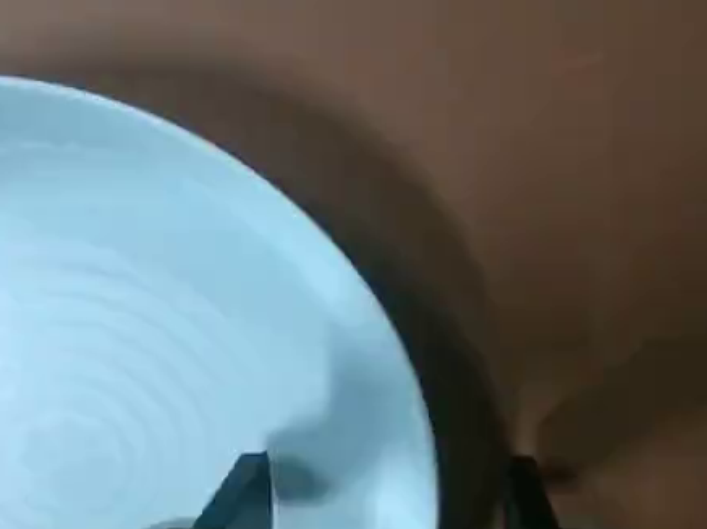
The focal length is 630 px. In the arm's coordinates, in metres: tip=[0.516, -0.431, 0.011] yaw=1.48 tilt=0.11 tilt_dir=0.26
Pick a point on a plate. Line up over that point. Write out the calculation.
Plate: at (99, 353)
Spot straight below the gripper: (390, 477)
Gap right in the picture: about -0.066 m
Gap up in the picture: about 0.034 m
Picture right, in the arm's axes = (cos(yaw), sin(yaw)) = (cos(1.48), sin(1.48)) = (0.091, 0.996)
Picture up, in the arm's axes = (-sin(yaw), cos(yaw)) = (-0.996, 0.091)
Move = gap right * picture right + gap up * picture up = -0.066 * (0.091, 0.996) + 0.034 * (-0.996, 0.091) = (-0.040, -0.063) m
New position = tip + move = (0.516, -0.431) + (-0.040, -0.063) = (0.476, -0.494) m
Distance to move = sqrt((-0.040)^2 + (-0.063)^2) = 0.075 m
Lined up to begin with (within 0.02 m)? 0.075 >= 0.02, so no
